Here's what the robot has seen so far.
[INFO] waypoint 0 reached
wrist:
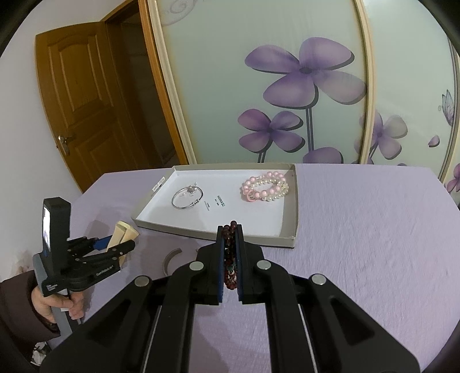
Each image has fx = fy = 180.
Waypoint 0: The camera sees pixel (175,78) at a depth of 62.0 centimeters.
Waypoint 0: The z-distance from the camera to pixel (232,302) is 18.1 centimeters.
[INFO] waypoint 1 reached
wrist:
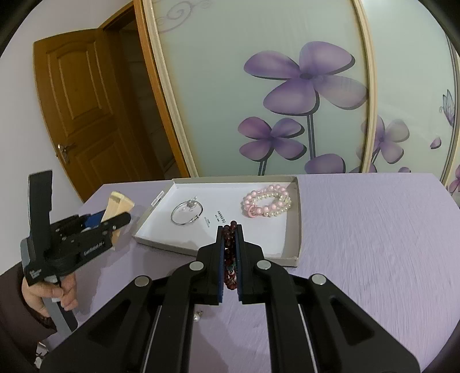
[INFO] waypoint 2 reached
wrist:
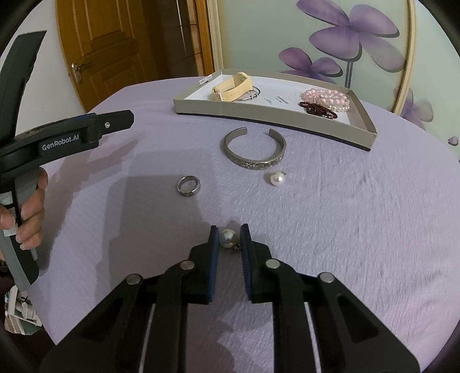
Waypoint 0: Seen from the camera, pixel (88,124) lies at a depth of 102.8 centimeters.
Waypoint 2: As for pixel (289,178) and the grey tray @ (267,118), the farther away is the grey tray @ (267,118).
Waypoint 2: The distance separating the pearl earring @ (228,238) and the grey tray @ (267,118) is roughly 15.9 centimeters.
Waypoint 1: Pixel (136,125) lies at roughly 163.9 centimeters from the camera.
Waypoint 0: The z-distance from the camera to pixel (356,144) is 61.0 centimeters.
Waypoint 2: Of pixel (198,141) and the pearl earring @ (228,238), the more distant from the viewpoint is pixel (198,141).
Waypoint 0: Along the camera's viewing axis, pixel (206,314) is 17.2 centimeters out.
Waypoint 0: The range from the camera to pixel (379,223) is 21.3 centimeters.
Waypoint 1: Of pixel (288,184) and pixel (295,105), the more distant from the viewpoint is pixel (295,105).
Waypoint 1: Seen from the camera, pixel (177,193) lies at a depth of 41.2 centimeters.
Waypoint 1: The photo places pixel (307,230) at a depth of 25.7 centimeters.
